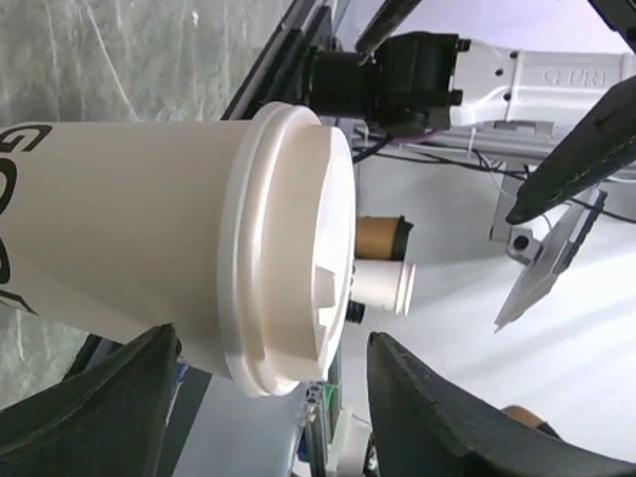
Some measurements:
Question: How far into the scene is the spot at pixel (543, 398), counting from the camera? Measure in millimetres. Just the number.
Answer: 1393

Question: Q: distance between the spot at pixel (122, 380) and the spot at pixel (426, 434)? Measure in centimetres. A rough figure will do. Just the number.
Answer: 6

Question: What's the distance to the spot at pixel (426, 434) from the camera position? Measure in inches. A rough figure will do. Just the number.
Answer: 3

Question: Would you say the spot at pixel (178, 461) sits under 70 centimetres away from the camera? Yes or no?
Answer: Yes.

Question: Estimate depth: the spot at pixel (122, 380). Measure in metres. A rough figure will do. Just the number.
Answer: 0.10

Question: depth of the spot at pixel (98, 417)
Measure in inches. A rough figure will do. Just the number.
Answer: 4

